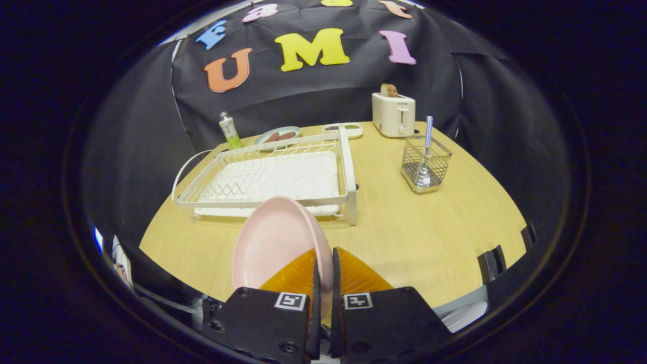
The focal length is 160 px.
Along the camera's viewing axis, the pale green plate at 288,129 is 709 millimetres out.
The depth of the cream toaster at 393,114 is 460 millimetres.
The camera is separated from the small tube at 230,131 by 565 millimetres.
